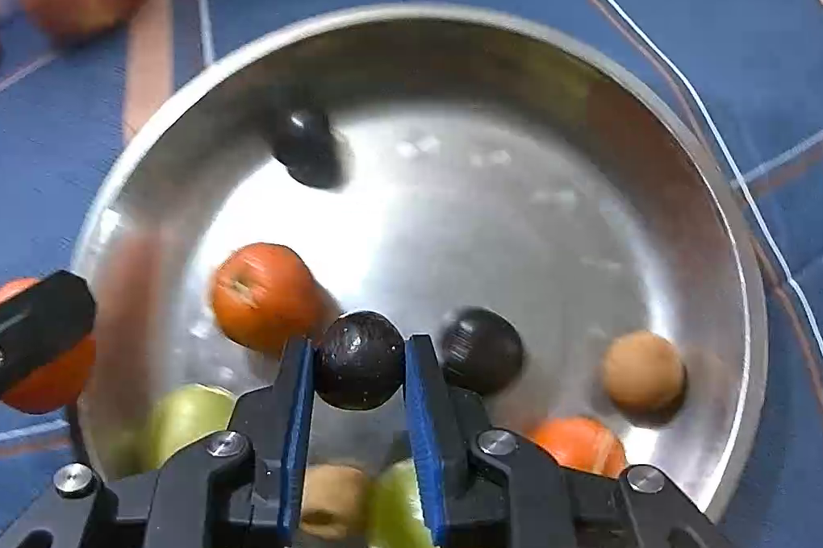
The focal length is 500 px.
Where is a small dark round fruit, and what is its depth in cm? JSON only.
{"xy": [359, 361], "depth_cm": 11.8}
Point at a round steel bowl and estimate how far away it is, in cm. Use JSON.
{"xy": [662, 122], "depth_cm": 14.6}
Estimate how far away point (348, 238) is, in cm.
18.5
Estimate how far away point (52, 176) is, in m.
0.219
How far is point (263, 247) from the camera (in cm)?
15.5
